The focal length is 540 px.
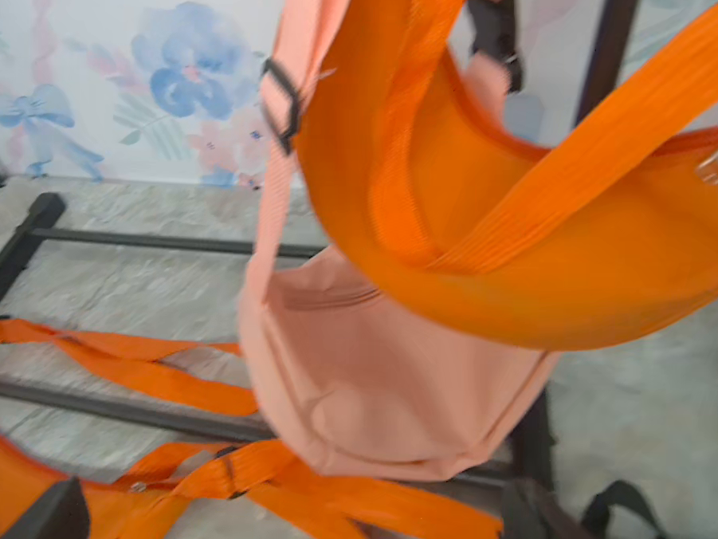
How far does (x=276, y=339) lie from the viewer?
0.29 meters

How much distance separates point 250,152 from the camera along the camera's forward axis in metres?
0.64

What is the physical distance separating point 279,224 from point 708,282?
0.18 m

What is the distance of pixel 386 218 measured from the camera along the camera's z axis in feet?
0.90

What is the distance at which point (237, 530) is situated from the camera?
16.13 inches

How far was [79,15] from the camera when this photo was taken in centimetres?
55.0

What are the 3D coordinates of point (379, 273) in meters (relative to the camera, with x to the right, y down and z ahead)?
(0.009, 0.001, 0.299)

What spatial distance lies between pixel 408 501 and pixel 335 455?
0.255 feet

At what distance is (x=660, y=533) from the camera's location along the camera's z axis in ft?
1.22

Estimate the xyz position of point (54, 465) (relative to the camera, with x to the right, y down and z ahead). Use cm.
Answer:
(-26.4, 15.6, 45.4)

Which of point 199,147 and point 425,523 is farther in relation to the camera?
point 199,147

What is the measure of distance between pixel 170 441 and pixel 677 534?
0.37 metres

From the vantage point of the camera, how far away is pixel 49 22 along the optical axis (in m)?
0.56

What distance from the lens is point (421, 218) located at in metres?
0.28

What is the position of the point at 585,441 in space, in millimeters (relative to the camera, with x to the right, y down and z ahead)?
(162, 114, 428)

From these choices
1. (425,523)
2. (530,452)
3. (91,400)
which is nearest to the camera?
(425,523)

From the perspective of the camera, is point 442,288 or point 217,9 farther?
point 217,9

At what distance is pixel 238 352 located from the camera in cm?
50.5

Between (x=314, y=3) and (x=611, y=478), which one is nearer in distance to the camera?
(x=314, y=3)

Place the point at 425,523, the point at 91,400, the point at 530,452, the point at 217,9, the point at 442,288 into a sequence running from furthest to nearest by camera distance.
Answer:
the point at 217,9 → the point at 91,400 → the point at 530,452 → the point at 425,523 → the point at 442,288

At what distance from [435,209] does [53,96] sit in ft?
1.94

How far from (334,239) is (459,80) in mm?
108

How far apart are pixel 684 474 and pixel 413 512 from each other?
0.19 metres
